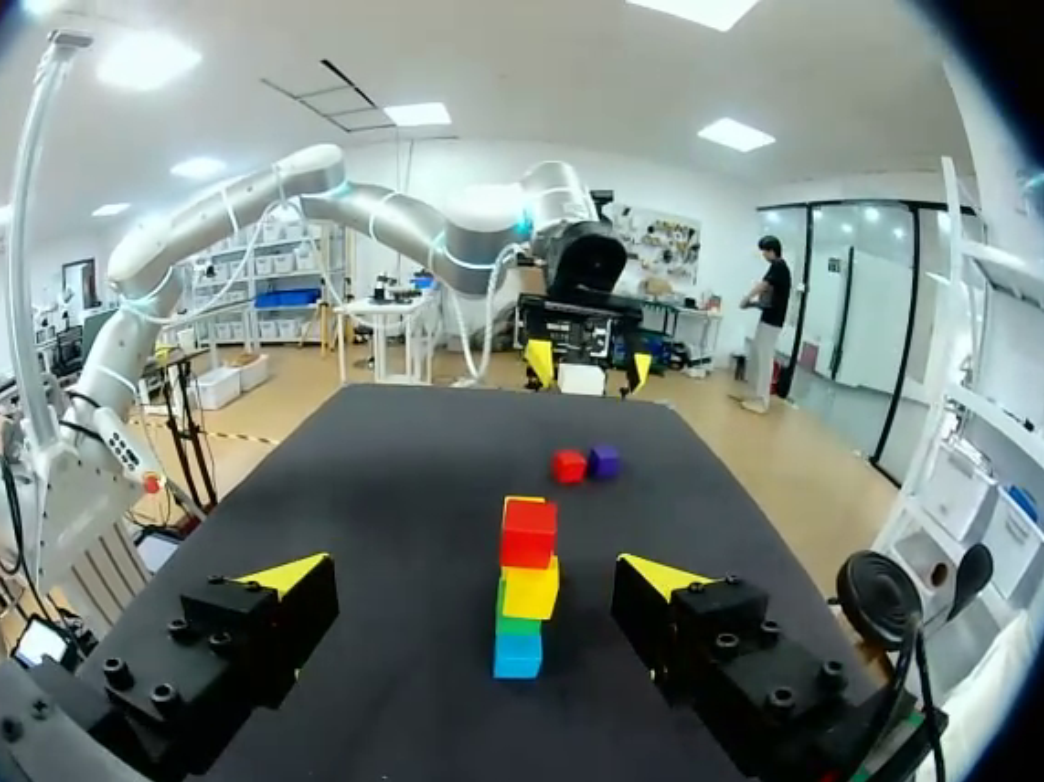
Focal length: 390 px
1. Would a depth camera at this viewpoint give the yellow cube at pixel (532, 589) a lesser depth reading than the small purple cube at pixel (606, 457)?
yes
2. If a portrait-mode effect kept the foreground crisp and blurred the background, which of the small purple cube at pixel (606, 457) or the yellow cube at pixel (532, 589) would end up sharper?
the yellow cube
